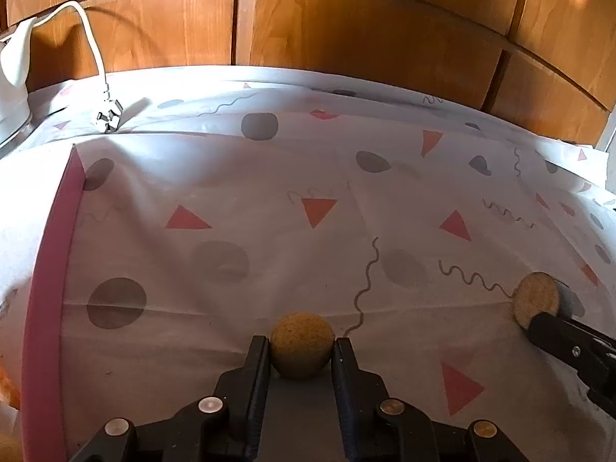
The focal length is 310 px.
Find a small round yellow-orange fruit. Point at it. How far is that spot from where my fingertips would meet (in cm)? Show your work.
Where the fingertips would meet: pixel (297, 346), depth ≈ 13.1 cm
Small round yellow-orange fruit: pixel (302, 338), depth ≈ 11.2 cm
Ahead = object depth - fingertip depth = 11.2 - 13.1 = -1.9 cm
Right of the fingertips ≈ 0.2 cm
Down from the fingertips ≈ -0.8 cm
Total distance = sqrt(ahead^2 + right^2 + down^2) = sqrt((-1.9)^2 + 0.2^2 + (-0.8)^2) = 2.1 cm
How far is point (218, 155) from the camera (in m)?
0.217
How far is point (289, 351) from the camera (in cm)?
11.1
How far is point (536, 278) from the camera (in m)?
0.142
